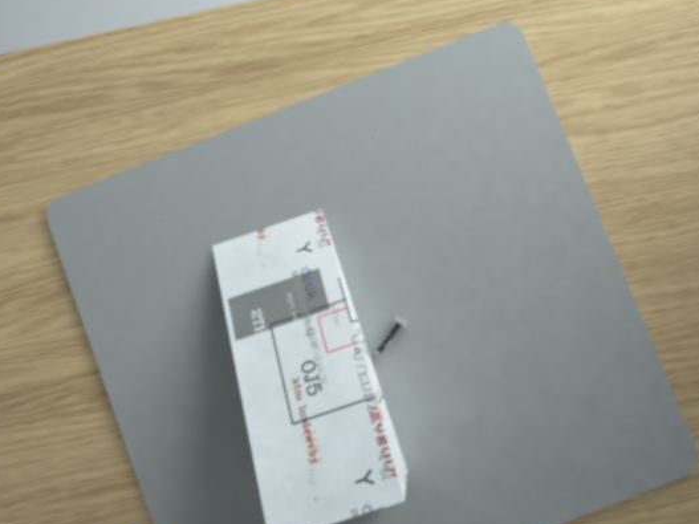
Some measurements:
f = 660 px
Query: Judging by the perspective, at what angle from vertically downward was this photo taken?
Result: 8 degrees
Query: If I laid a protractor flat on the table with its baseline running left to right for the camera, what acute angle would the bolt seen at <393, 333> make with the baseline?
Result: 53 degrees
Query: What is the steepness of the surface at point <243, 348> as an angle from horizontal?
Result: 21 degrees
